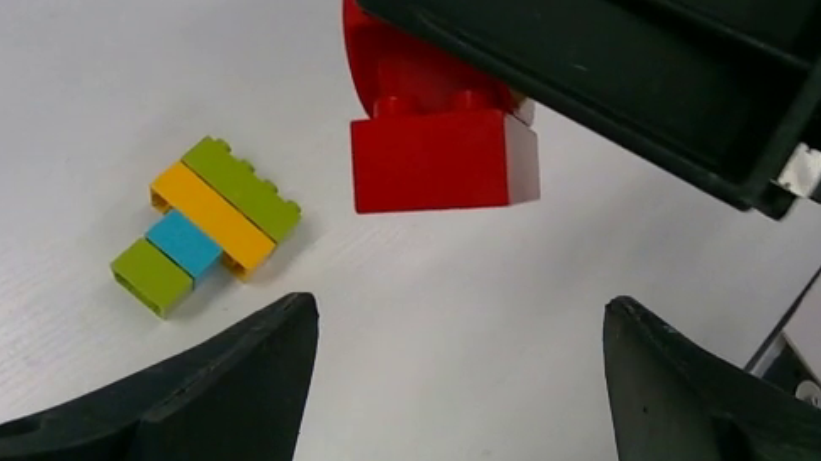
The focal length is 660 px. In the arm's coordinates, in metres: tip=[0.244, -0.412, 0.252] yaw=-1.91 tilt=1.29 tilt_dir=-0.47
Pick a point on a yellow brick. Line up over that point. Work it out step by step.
Yellow brick: at (179, 189)
Going straight down, the gripper lands at: (280, 411)
Gap right in the image ≈ -0.065 m
Gap up in the image ≈ 0.098 m
Image right, in the arm's axes = (cos(yaw), sin(yaw)) = (cos(-1.91), sin(-1.91)) = (-0.333, -0.943)
Image up, in the arm's axes = (-sin(yaw), cos(yaw)) = (0.943, -0.333)
Move = gap right * image right + gap up * image up = -0.065 * (-0.333, -0.943) + 0.098 * (0.943, -0.333) = (0.114, 0.029) m
Goal = tip + move = (0.244, -0.412) + (0.114, 0.029) = (0.358, -0.383) m
Distance to move = sqrt(0.114^2 + 0.029^2) = 0.118 m
Lined up before moving (within 0.02 m)? 0.118 >= 0.02, so no
